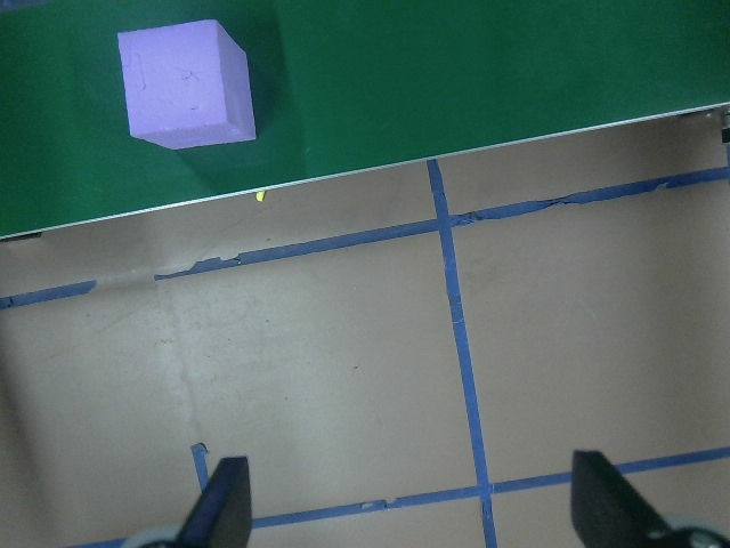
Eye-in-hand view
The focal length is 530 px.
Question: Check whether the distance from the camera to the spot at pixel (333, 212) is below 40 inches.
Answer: Yep

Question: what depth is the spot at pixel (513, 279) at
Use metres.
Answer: About 0.445 metres.

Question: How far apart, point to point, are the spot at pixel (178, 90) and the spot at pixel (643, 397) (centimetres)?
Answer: It comes to 43.5 centimetres.

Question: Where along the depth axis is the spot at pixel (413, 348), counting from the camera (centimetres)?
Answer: Depth: 45.5 centimetres.

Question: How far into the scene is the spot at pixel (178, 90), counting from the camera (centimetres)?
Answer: It's roughly 31.3 centimetres from the lens.

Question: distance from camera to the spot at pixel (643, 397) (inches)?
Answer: 17.9 inches, roughly.

